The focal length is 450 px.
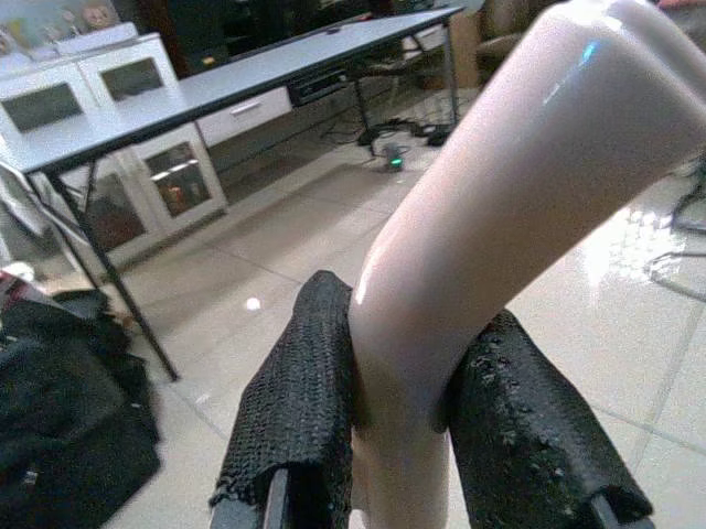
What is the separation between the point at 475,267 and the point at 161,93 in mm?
1598

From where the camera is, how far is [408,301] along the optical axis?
6.8cm

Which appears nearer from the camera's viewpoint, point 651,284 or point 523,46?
point 523,46

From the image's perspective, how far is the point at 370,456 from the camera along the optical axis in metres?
0.08

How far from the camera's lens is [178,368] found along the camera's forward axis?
1251mm

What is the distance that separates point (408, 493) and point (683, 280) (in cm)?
129.2

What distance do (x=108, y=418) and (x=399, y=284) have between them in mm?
984

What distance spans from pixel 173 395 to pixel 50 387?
295 millimetres

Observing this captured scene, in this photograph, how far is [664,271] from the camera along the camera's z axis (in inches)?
44.88

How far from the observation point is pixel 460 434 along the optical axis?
0.07 metres

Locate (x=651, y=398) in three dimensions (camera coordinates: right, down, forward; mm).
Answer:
(585, 268, 872)

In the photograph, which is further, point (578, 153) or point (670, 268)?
point (670, 268)

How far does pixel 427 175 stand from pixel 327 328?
0.03 meters

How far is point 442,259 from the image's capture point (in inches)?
2.55

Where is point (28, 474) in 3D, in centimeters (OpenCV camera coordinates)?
(-56.1, 36.9, 77.6)

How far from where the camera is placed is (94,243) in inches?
38.57

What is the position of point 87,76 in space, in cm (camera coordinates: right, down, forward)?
(-92.3, -64.6, 155.4)

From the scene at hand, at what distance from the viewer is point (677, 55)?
0.06m

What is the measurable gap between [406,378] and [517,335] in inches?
0.76

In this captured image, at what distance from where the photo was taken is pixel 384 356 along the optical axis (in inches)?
2.82

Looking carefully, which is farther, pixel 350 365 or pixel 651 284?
pixel 651 284
